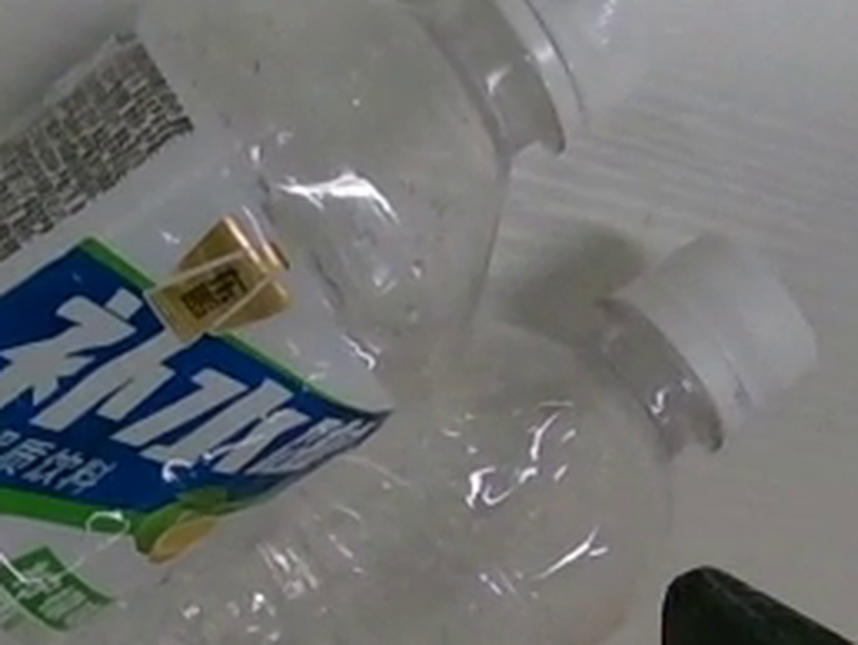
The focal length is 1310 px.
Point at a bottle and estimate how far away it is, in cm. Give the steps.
Location: (187, 284)
Opposite edges: (81, 68), (364, 438)
Span in pixels = sqrt((364 - 81)**2 + (438 - 68)**2) = 466 px
True span ~ 6.3 cm
Depth = focal length * true span / span in pixels = 1310 * 6.3 / 466 = 17.7 cm
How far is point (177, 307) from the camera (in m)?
0.165
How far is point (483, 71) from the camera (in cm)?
18.3
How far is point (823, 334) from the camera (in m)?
0.254
